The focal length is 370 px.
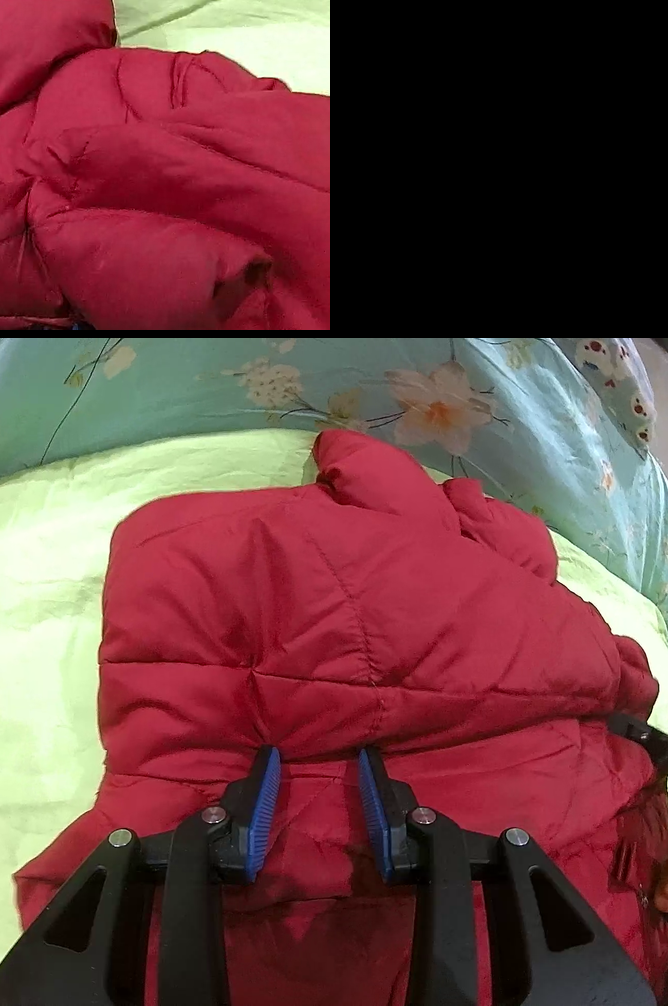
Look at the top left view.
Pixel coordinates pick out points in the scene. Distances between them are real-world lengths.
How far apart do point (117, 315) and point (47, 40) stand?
156mm

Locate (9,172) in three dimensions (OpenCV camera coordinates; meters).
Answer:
(-0.054, 0.002, 0.123)

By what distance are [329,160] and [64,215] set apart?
8.9cm

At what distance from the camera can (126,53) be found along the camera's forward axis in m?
0.197

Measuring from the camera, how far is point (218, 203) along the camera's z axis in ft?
0.352

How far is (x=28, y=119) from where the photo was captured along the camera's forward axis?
18.3 centimetres

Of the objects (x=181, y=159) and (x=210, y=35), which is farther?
(x=210, y=35)

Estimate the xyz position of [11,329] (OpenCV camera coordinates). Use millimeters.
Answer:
(-48, 53, 103)

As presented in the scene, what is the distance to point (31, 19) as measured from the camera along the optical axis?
19.5cm

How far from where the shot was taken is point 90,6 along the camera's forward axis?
20.9 centimetres

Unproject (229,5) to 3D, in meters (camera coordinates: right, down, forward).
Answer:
(0.052, -0.115, 0.251)

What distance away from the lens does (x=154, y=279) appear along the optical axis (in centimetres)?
9.1

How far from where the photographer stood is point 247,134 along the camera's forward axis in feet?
0.393

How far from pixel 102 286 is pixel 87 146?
0.145 ft

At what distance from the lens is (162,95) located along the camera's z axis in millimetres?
171

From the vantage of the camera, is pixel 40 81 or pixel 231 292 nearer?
pixel 231 292

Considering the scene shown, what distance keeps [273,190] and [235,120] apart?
2.9 centimetres

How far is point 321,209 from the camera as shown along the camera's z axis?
10.7cm

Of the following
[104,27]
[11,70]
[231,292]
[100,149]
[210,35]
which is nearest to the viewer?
[231,292]

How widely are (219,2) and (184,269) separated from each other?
0.719 ft

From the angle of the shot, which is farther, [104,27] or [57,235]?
[104,27]

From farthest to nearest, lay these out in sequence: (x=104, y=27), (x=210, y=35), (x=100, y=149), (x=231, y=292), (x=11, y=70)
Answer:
(x=210, y=35) > (x=104, y=27) > (x=11, y=70) > (x=100, y=149) > (x=231, y=292)

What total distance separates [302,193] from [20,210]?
0.088 metres
